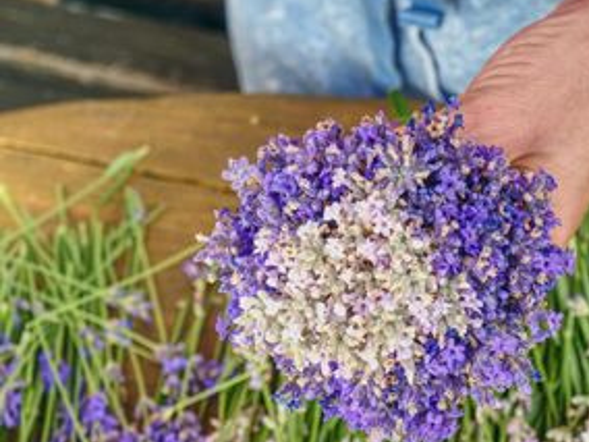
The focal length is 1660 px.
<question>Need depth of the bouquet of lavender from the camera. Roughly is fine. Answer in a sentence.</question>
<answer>That's 60 cm.</answer>
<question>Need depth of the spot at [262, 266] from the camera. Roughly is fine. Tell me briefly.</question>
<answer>Looks like 62 cm.</answer>
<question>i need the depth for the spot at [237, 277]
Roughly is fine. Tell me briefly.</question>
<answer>Somewhere near 63 cm.</answer>
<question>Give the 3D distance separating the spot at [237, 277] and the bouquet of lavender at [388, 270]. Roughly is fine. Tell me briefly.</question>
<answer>roughly 6 cm</answer>
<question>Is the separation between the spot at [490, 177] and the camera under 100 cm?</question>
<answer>yes</answer>
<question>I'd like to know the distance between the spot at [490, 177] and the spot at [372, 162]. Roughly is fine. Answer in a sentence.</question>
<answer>The distance is about 5 cm.</answer>
